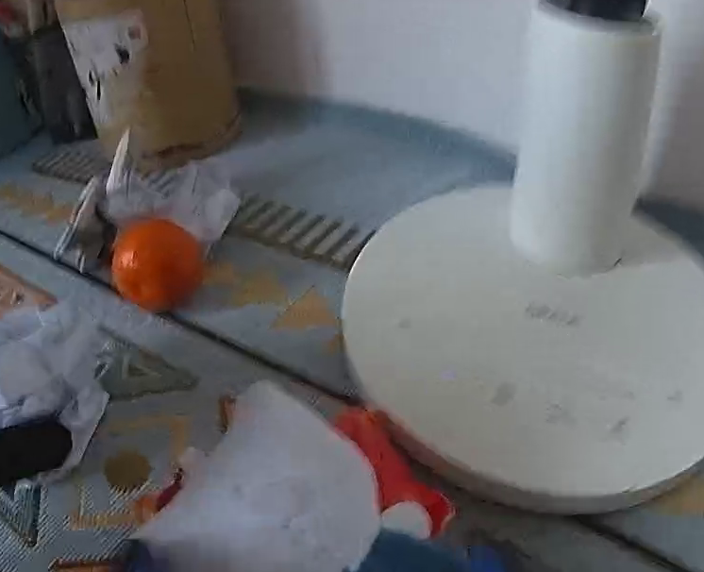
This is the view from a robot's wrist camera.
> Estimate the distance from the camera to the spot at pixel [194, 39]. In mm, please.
About 283 mm.
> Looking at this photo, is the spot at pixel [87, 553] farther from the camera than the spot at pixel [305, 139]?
No.
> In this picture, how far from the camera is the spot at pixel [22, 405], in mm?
Somewhere near 159 mm.
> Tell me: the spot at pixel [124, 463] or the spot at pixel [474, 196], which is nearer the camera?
Closer: the spot at pixel [124, 463]
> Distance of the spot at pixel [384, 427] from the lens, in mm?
I'd say 168 mm.
